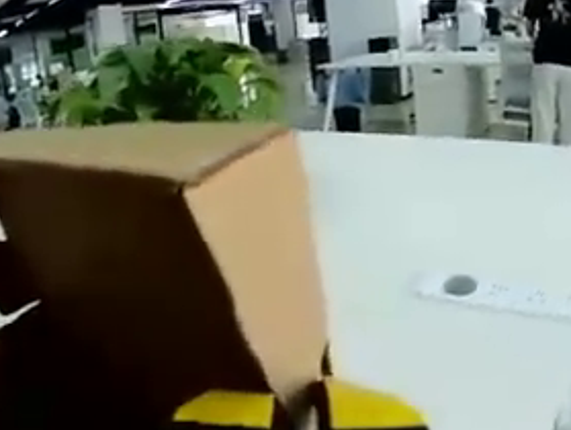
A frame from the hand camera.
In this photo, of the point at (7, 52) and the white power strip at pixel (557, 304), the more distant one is the point at (7, 52).
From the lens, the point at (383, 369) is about 34 cm away.
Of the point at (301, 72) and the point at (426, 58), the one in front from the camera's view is the point at (426, 58).
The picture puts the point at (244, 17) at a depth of 563 cm.
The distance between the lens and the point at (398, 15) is 494 cm.
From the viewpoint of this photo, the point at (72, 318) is 27 cm away.
